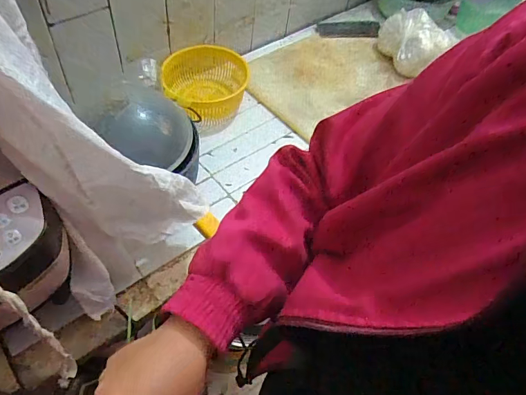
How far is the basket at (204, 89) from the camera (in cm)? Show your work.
Edges: (203, 44), (203, 136)
Physical size ≈ 21.9 cm
Apparent size = 136 - 44 = 92 px
Focal length ≈ 400 px
Depth = focal length * physical size / apparent size = 400 * 21.9 / 92 = 95.2 cm
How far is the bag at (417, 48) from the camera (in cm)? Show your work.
Edges: (395, 72), (449, 29)
Physical size ≈ 17.6 cm
Apparent size = sqrt((449 - 395)^2 + (72 - 29)^2) = 69 px
Depth = focal length * physical size / apparent size = 400 * 17.6 / 69 = 102.0 cm
